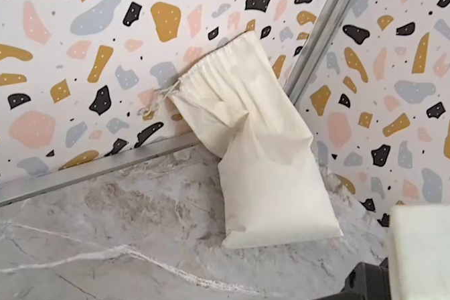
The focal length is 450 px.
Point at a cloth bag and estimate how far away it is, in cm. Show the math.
Position in the image: (238, 110)
Endpoints: (216, 50), (287, 242)
Apparent span = √((287 − 216)² + (242 − 50)²) = 205 px
Actual span ≈ 27.4 cm
Depth = focal length × actual span / apparent span = 450 × 27.4 / 205 = 60.1 cm
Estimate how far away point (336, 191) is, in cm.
76.8
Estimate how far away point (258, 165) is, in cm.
60.9
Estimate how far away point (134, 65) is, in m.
0.573
